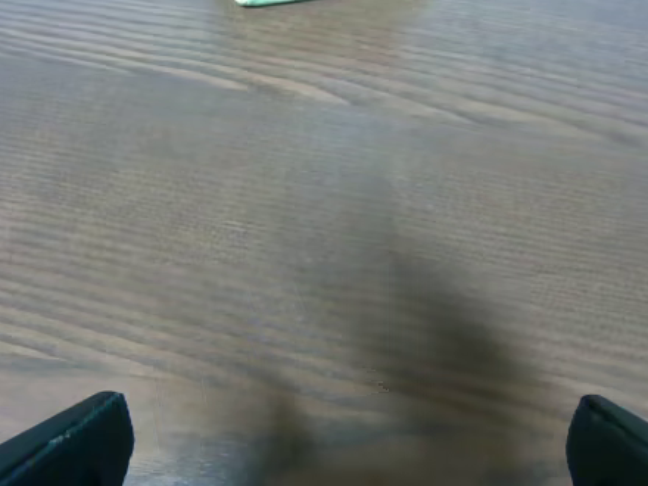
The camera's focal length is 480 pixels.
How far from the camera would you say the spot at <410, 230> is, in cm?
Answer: 23.8 cm
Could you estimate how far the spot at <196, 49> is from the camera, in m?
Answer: 0.318 m
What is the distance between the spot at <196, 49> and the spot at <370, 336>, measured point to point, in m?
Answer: 0.227 m
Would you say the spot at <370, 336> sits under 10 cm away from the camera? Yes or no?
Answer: no
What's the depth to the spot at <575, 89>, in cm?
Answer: 30.6 cm
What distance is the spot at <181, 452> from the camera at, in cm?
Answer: 17.9 cm
